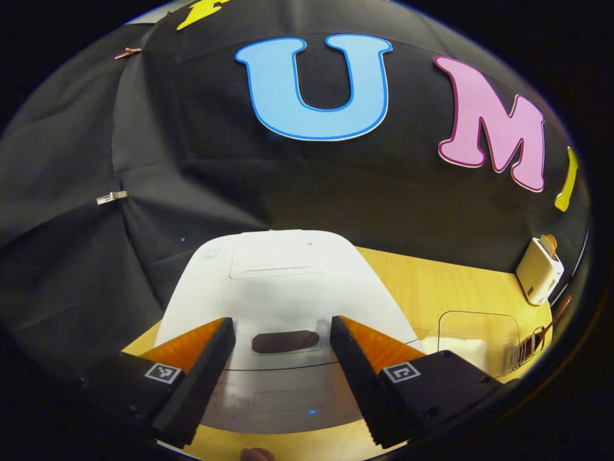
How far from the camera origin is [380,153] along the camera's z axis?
37.0cm

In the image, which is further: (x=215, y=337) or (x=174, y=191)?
(x=174, y=191)

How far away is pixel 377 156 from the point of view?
377 millimetres

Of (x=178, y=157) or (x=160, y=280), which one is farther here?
(x=160, y=280)

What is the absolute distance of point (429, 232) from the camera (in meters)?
0.451

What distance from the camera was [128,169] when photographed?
1.451ft

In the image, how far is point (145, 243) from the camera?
0.558 meters

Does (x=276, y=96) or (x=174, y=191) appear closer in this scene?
(x=276, y=96)

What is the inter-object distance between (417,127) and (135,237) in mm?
873

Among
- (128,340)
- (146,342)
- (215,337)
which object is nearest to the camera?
(215,337)

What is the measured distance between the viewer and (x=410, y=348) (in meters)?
0.090

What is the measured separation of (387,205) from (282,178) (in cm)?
26.3

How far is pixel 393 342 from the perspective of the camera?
0.101 m

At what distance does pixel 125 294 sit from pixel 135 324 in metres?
0.176

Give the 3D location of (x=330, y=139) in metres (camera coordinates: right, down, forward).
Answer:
(0.052, -0.203, 0.369)

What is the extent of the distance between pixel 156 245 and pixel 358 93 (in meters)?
0.793

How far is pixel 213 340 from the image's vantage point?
10.3 cm

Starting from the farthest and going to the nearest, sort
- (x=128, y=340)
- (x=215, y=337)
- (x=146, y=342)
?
(x=128, y=340) > (x=146, y=342) > (x=215, y=337)

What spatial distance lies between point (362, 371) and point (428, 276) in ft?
1.494

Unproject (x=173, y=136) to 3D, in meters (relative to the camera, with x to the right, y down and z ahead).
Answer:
(-0.393, -0.332, 0.458)

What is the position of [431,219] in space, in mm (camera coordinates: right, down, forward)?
(303, -31, 430)

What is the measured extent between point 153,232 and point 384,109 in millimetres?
787

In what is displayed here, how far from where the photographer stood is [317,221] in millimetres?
556
